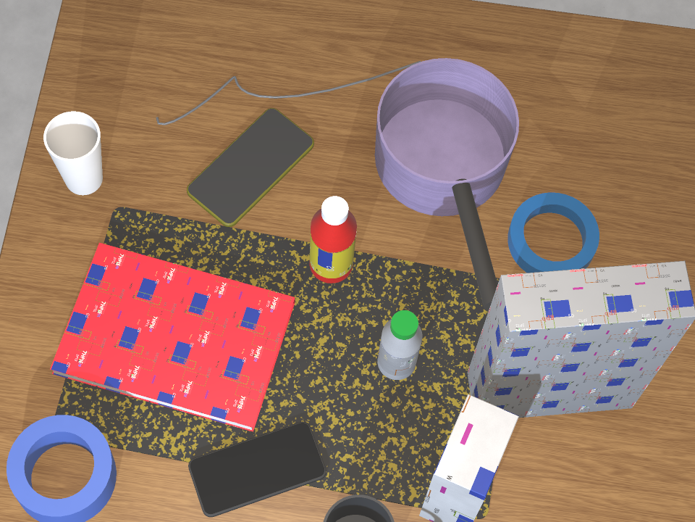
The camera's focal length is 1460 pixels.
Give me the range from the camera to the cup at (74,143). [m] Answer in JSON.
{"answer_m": 1.76}
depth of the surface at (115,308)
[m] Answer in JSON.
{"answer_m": 1.70}
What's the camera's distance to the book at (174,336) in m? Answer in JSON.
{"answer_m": 1.69}
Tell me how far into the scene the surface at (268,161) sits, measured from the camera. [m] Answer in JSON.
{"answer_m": 1.80}
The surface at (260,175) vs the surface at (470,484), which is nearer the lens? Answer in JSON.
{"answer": "surface at (470,484)"}
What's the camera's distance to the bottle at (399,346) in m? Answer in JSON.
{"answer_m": 1.61}
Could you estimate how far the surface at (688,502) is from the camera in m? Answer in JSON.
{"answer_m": 1.66}
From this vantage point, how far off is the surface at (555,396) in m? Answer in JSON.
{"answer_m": 1.62}
